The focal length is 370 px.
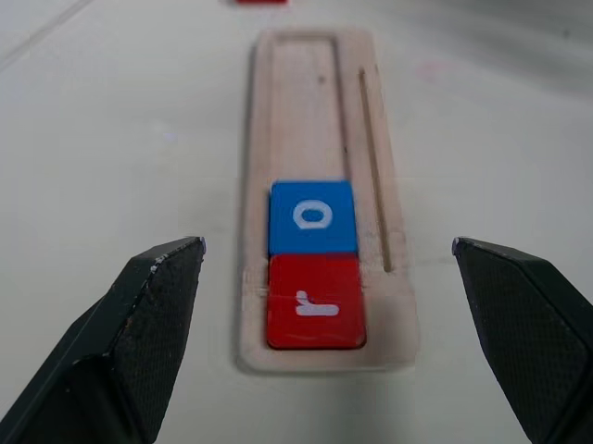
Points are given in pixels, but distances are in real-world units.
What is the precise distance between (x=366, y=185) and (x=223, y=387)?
0.284ft

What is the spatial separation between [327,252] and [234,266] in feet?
0.106

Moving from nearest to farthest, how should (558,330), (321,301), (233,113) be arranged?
(558,330) < (321,301) < (233,113)

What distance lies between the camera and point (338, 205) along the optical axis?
0.134m

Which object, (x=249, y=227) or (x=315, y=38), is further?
(x=315, y=38)

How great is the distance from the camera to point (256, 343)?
11.4cm

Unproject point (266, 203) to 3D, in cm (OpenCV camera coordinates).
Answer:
(-1.2, -0.8, 13.9)

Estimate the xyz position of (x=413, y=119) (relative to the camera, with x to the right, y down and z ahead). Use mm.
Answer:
(50, -45, 157)

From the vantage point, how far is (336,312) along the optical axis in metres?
0.117

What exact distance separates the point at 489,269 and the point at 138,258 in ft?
0.257

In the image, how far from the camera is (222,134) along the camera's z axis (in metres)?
0.155

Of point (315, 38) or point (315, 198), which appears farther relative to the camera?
point (315, 38)

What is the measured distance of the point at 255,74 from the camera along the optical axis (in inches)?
6.77

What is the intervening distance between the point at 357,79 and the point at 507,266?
123 millimetres

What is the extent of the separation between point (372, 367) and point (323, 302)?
0.080ft

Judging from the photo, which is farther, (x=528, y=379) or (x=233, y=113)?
(x=233, y=113)

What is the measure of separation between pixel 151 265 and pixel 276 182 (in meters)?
0.074

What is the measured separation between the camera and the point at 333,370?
110 millimetres

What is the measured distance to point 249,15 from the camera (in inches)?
7.56

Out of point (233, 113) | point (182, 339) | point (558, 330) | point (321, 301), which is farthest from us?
point (233, 113)

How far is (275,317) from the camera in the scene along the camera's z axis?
0.381 feet

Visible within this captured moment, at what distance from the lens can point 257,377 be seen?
0.358 feet

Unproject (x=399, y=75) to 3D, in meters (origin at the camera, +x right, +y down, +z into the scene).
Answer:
(0.048, -0.070, 0.171)
